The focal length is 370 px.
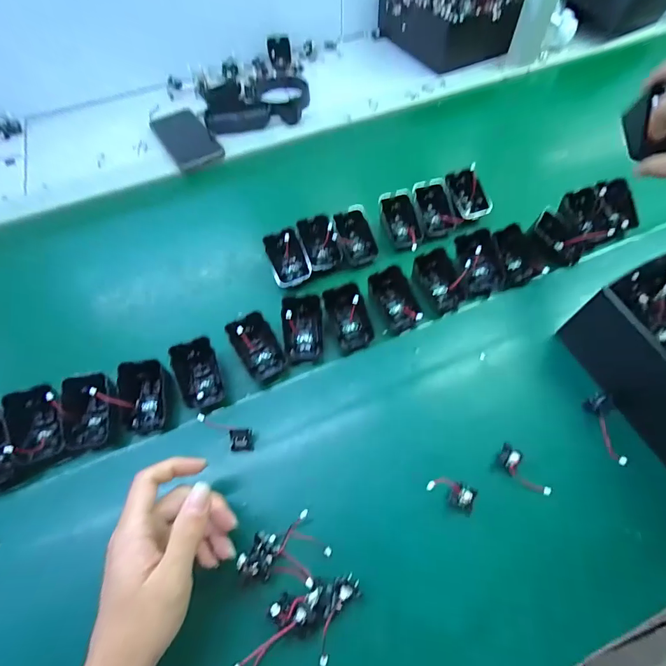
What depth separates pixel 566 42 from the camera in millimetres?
720

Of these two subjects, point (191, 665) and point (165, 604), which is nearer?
point (165, 604)

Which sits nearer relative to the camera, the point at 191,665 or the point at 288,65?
the point at 191,665

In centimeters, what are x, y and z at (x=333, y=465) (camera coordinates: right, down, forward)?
(0.1, 12.9, 36.2)

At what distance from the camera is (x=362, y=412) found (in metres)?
0.384

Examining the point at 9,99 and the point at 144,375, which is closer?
the point at 144,375

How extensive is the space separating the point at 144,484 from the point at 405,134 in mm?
864

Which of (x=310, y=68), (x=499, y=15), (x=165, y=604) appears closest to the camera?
(x=165, y=604)

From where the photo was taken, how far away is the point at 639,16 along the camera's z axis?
737 millimetres

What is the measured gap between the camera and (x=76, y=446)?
0.354m

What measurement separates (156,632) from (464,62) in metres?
0.899

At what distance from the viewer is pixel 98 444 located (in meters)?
0.366

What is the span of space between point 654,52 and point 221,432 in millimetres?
1159

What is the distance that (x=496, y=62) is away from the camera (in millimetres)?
704

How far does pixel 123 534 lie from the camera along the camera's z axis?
0.823ft

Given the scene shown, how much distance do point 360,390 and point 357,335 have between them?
0.208ft

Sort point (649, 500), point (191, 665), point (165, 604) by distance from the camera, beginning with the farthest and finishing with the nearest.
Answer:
point (649, 500)
point (191, 665)
point (165, 604)

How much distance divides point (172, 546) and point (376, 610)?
17.4cm

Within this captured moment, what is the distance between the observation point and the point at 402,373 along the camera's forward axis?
0.395 meters

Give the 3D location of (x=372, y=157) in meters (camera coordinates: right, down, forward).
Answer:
(0.091, -0.406, 0.863)

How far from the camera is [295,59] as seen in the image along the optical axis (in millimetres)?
749

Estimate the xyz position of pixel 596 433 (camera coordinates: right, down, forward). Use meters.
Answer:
(0.251, 0.096, 0.355)

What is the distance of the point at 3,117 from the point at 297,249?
2.075 ft
